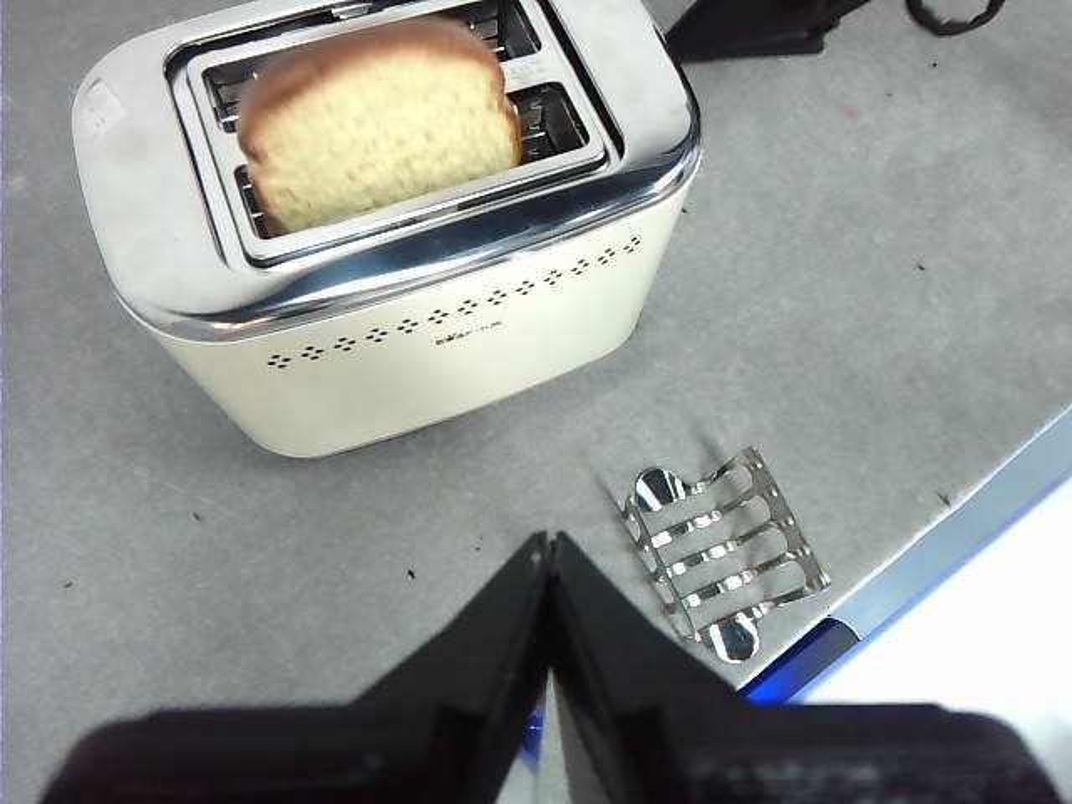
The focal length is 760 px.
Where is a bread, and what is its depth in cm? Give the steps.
Location: (371, 118)
Opposite edges: (247, 154), (503, 78)
Span in the image = sqrt((503 - 247)**2 + (154 - 78)**2) = 267 px
True span ~ 10.2 cm
Depth = focal length * true span / span in the image = 760 * 10.2 / 267 = 29.0 cm
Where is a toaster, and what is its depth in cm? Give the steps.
Location: (365, 327)
Opposite edges: (112, 281), (695, 106)
Span in the image = sqrt((695 - 112)**2 + (281 - 106)**2) = 609 px
True span ~ 24.2 cm
Depth = focal length * true span / span in the image = 760 * 24.2 / 609 = 30.2 cm
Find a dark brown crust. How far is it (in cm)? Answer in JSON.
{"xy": [295, 71], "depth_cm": 27.8}
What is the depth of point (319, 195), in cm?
29.7
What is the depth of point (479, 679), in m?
0.083
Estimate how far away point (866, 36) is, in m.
0.597
